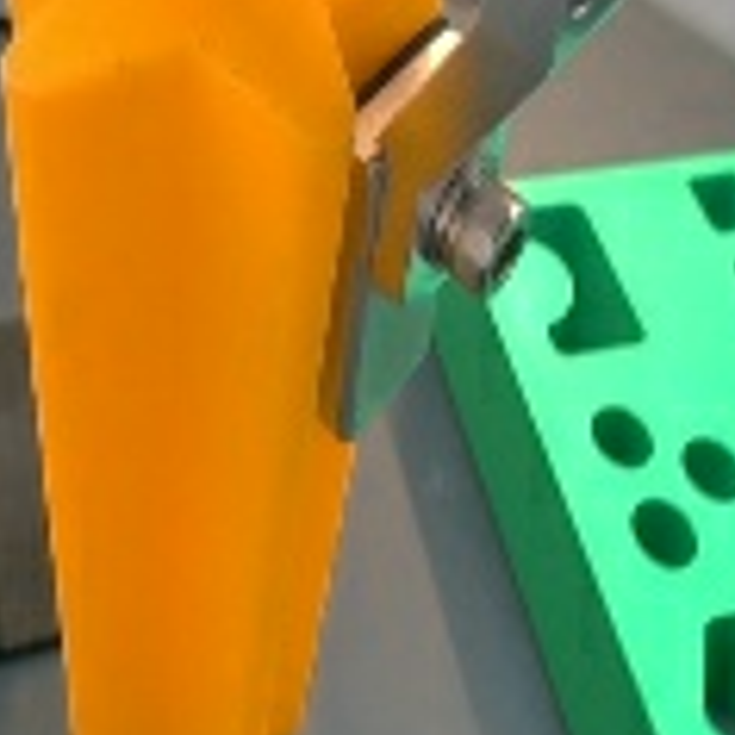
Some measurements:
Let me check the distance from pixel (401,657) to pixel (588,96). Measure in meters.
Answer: 0.292 m
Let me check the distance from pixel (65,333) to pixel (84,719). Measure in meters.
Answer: 0.073 m
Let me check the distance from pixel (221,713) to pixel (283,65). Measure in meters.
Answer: 0.098 m
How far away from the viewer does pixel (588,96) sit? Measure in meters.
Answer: 0.553 m
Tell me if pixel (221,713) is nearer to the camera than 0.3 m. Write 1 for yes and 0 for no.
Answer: 1
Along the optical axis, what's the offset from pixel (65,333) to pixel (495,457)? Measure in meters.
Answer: 0.263 m
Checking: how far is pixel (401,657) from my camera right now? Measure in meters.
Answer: 0.355 m
